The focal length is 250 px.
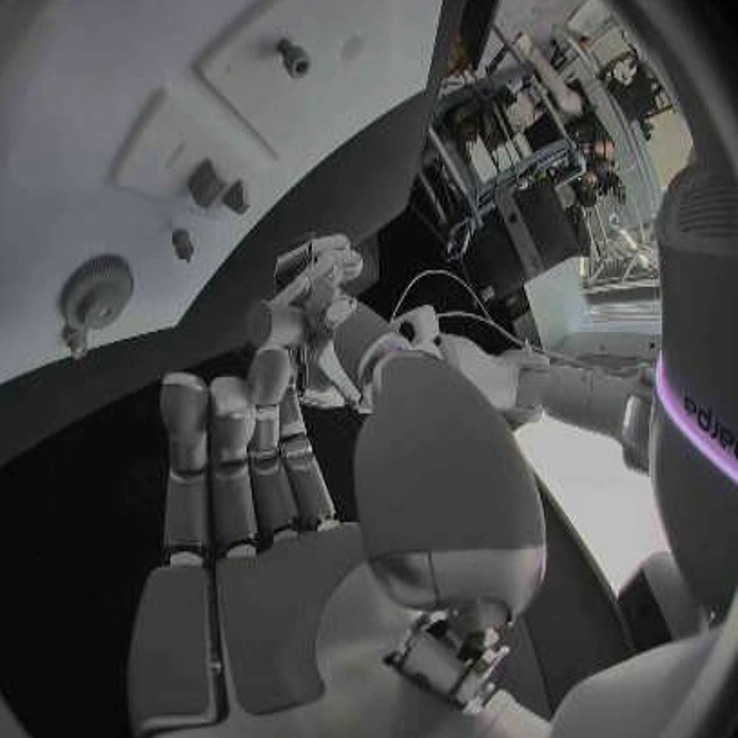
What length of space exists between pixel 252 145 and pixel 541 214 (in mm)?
1204

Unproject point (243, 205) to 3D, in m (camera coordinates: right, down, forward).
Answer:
(-0.094, -0.104, 0.158)

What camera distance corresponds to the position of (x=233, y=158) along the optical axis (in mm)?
131

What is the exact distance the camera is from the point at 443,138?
2.865 ft

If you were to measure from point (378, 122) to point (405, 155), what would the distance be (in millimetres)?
134

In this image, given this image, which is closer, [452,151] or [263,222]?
[263,222]

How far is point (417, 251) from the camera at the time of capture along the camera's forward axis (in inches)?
107.73

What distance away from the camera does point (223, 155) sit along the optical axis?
122 millimetres

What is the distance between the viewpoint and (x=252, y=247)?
274 millimetres

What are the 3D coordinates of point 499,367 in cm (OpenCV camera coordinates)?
(22.3, -0.5, 38.5)

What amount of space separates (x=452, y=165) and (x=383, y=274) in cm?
196.2

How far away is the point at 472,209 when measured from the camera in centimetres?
88.9

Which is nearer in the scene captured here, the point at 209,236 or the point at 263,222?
the point at 209,236

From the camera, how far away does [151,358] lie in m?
0.272

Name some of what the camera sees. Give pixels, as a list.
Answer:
- peg (294, 58)

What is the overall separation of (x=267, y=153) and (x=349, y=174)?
15.5 cm

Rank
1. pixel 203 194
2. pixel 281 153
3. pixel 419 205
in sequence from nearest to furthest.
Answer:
pixel 203 194
pixel 281 153
pixel 419 205

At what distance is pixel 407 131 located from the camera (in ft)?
0.868
